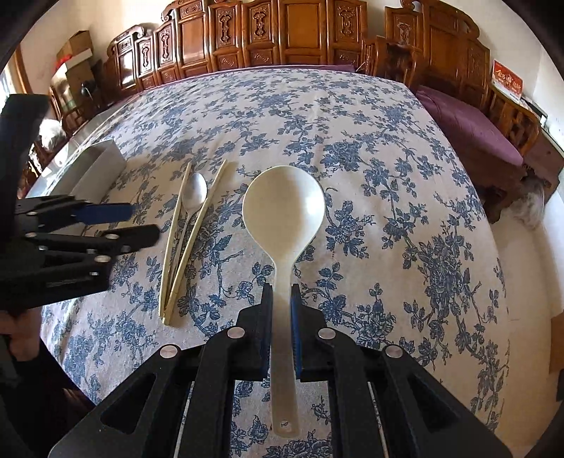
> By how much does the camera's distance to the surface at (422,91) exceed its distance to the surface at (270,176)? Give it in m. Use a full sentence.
The difference in camera distance, the surface at (422,91) minus the surface at (270,176), is 0.483 m.
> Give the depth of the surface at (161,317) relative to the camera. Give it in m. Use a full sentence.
From where the picture was taken, the surface at (161,317) is about 0.150 m away.
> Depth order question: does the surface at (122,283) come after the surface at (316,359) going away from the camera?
Yes.
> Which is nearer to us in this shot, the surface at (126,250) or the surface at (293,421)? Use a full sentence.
The nearer to the camera, of the surface at (126,250) and the surface at (293,421), is the surface at (293,421).
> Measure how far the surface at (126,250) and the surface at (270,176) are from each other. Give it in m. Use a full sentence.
A straight line from the surface at (126,250) to the surface at (270,176) would be 0.114 m long.
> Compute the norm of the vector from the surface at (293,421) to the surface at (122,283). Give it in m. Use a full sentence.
Measured point to point, the surface at (293,421) and the surface at (122,283) are 0.197 m apart.
